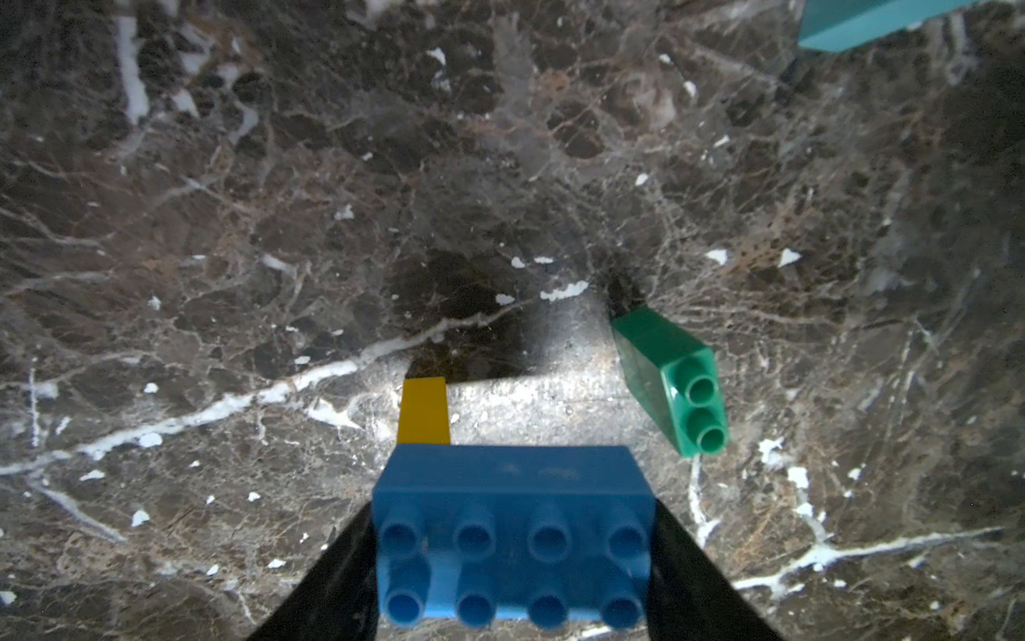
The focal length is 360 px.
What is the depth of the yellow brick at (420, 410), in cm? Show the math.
Actual size ≈ 1.6 cm
Edges: (400, 410), (448, 410)
Apparent size = 448 - 400 = 48 px
Depth = focal length · actual size / apparent size = 360 · 1.6 / 48 = 12.0 cm
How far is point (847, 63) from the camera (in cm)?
11.9
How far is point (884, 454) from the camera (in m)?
0.167
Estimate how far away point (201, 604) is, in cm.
15.8
